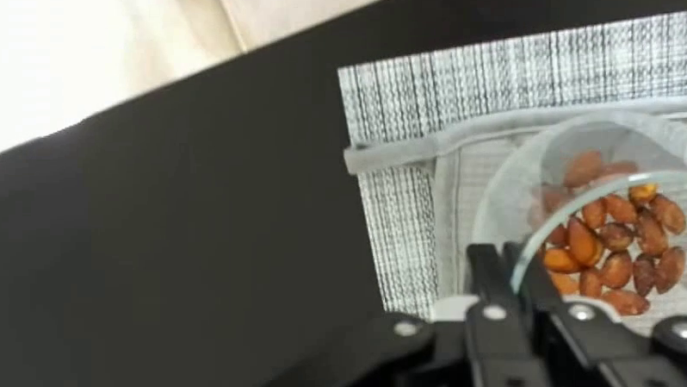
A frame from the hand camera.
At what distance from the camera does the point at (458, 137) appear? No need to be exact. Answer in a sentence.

It's roughly 27 cm from the lens.

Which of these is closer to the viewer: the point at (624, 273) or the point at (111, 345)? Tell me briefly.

Closer: the point at (624, 273)

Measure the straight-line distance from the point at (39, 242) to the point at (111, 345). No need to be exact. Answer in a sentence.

The distance is about 7 cm.

